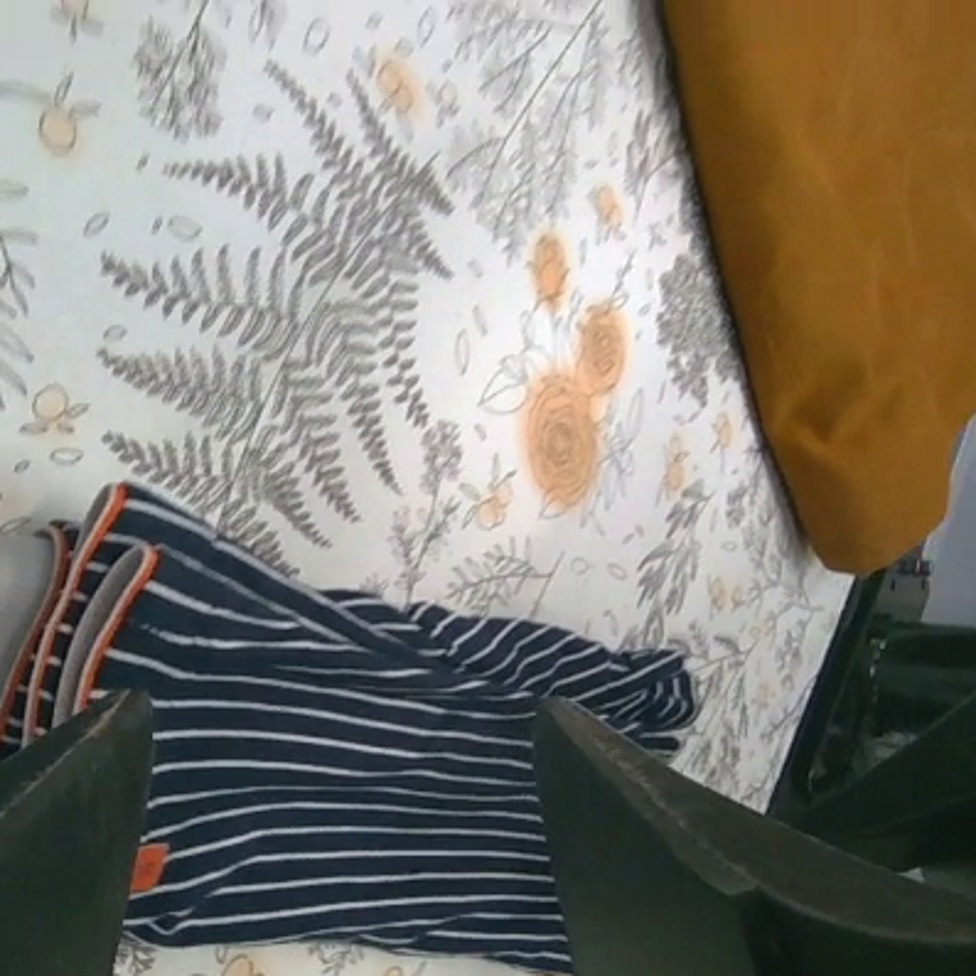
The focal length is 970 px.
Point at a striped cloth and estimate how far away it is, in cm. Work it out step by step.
Position in the image: (345, 797)
Edges: (249, 941), (357, 594)
Size in pixels = √((357 − 249)² + (941 − 594)²) = 363 px
True size ≈ 8.9 cm
Depth = focal length × true size ÷ size in pixels = 970 × 8.9 ÷ 363 = 23.8 cm
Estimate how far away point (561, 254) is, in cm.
32.0
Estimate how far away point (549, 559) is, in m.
0.321
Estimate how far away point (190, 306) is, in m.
0.220
